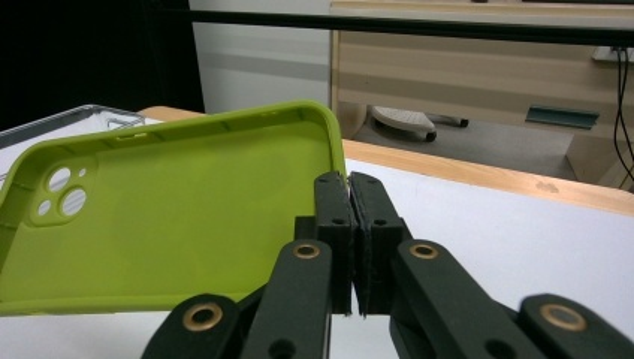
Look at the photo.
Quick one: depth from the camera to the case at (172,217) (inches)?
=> about 4.6 inches
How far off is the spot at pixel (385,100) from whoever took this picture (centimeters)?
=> about 143.7 centimeters
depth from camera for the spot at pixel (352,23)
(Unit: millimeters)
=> about 1019 millimeters
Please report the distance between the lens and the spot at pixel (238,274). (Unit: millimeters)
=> about 99 millimeters
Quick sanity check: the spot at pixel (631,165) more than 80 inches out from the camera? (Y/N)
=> N
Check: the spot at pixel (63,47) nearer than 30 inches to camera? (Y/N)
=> N
